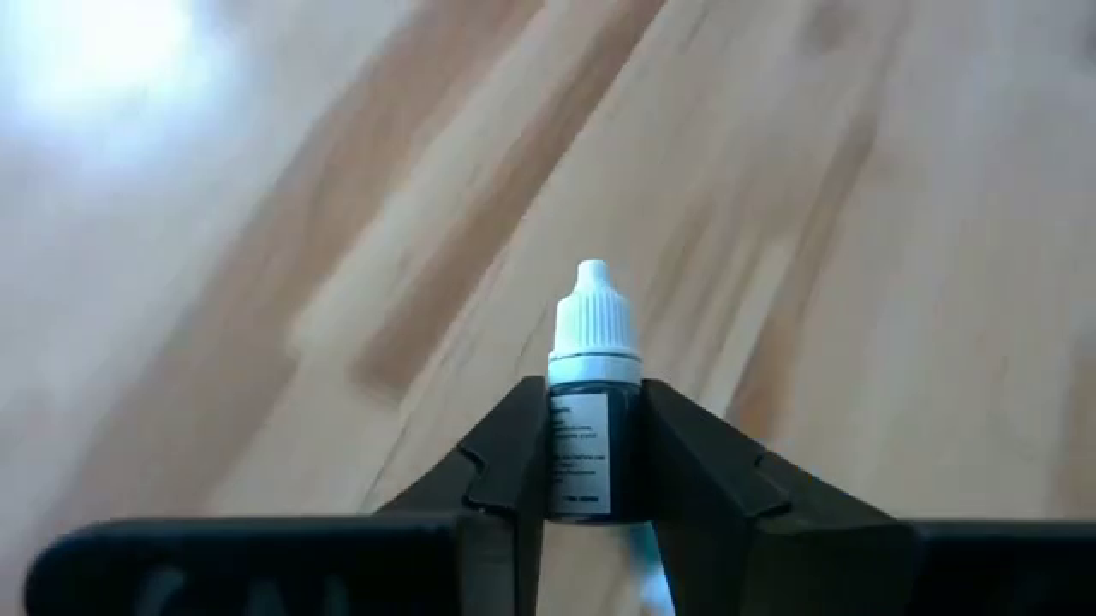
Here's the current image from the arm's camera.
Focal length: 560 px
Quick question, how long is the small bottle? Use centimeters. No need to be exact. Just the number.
5
